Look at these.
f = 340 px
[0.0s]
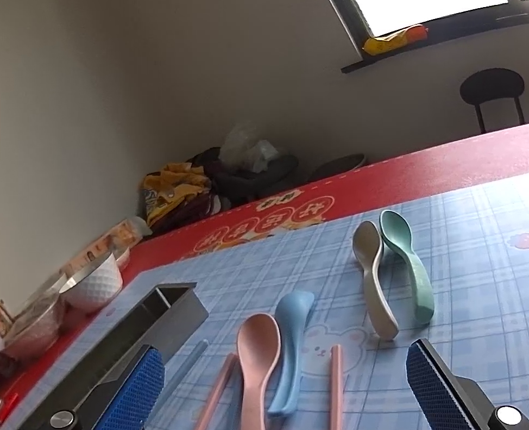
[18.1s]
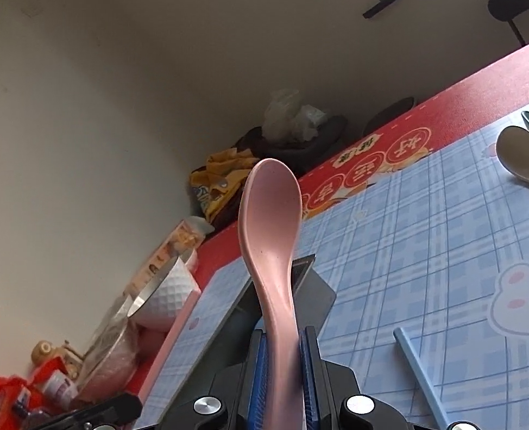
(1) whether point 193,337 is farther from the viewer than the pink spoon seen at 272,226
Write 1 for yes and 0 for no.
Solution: 1
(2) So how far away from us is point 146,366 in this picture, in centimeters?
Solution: I'd say 50.8 cm.
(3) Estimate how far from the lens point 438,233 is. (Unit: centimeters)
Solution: Around 22.7 cm.
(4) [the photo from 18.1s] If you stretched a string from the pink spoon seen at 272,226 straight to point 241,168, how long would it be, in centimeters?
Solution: Looks like 97.2 cm.
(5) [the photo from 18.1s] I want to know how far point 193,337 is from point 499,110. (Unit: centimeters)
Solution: Around 48.5 cm, point to point.
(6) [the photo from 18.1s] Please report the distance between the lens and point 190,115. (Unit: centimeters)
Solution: 136.4 cm, roughly.
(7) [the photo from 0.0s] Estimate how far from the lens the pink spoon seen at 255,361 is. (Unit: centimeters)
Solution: Maybe 23.5 cm.
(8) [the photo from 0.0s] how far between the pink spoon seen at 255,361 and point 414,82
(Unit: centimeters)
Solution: It comes to 117.8 cm.
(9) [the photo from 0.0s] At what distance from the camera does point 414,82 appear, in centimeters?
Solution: Somewhere near 108.3 cm.
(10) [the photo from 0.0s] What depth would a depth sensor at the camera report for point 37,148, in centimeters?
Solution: 92.3 cm or so.
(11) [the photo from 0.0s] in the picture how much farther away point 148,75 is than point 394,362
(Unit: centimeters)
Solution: 122.9 cm more distance.
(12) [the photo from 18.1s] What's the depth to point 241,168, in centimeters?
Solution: Maybe 110.8 cm.
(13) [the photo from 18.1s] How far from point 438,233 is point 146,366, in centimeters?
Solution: About 50.1 cm.
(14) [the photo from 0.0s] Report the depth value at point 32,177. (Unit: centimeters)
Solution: Roughly 89.1 cm from the viewpoint.
